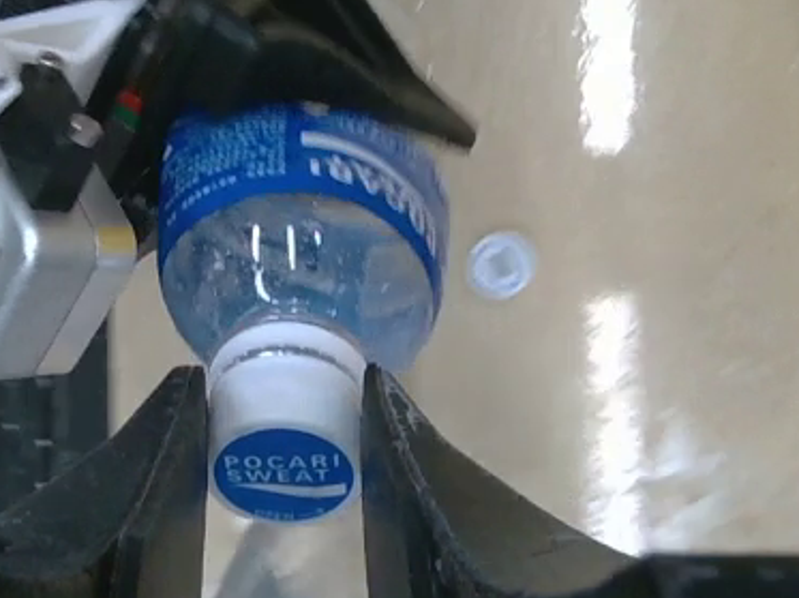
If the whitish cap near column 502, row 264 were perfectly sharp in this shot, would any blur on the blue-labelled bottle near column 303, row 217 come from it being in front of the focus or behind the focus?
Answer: In front of the focus
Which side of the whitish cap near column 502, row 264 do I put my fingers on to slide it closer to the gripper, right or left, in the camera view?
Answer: Right
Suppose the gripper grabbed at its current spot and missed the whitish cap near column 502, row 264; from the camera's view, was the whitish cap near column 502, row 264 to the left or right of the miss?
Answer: Right
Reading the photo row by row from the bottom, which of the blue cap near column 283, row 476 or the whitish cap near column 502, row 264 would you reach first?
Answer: The blue cap
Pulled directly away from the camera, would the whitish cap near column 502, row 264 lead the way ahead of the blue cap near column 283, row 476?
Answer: Yes
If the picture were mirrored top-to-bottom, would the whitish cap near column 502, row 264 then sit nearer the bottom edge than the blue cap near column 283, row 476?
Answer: Yes
